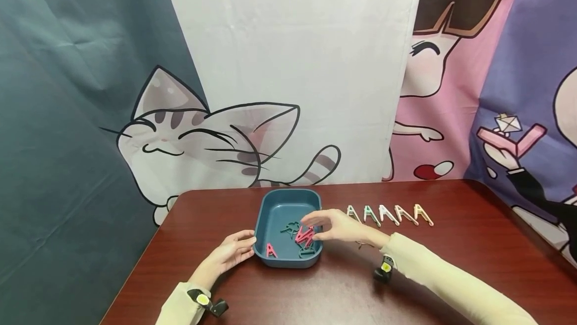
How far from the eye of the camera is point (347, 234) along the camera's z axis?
47.8 cm

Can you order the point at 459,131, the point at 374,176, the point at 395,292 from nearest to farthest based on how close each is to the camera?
the point at 395,292, the point at 459,131, the point at 374,176

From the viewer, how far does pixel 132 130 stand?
628 millimetres

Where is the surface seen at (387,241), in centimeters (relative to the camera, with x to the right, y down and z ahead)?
(18.7, 16.6, 44.2)

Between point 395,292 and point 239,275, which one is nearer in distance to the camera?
point 395,292

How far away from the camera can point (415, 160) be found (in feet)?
2.379

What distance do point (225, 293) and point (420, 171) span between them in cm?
67.3

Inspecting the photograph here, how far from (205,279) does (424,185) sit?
70.3cm

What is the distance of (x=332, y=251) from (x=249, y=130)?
0.421m

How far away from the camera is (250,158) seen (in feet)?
2.410

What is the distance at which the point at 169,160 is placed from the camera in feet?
2.393

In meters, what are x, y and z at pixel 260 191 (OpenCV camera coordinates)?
(-0.100, 0.113, 0.801)

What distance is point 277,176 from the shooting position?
0.779 metres

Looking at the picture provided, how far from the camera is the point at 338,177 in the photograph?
774mm

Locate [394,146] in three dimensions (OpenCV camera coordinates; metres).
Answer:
(0.313, -0.053, 0.696)

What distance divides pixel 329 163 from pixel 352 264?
325 millimetres

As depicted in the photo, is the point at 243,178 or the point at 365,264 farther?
the point at 243,178

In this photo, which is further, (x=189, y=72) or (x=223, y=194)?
(x=223, y=194)

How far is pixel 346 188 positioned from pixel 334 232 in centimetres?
31.4

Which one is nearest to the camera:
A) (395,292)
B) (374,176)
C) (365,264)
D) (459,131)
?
(395,292)

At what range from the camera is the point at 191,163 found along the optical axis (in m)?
0.743

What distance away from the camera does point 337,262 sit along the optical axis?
1.795 feet

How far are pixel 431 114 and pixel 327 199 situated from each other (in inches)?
15.46
